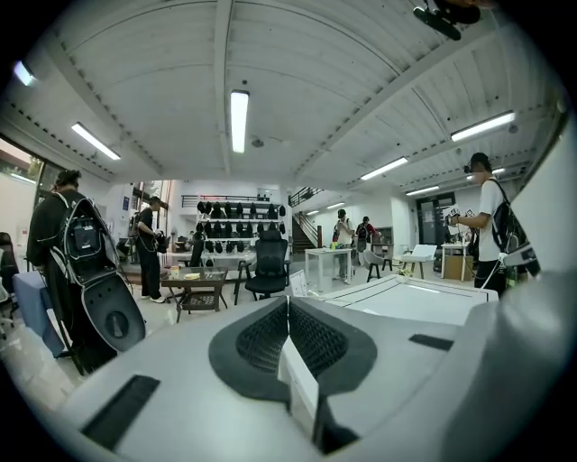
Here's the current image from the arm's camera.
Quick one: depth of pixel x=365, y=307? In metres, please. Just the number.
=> 0.40
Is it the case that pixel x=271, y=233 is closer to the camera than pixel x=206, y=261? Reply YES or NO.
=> YES
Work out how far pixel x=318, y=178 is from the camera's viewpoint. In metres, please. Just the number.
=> 4.16
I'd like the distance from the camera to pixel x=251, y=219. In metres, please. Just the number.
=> 3.00
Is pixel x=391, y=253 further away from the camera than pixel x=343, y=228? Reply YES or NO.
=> YES
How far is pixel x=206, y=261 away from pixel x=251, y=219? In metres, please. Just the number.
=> 1.36
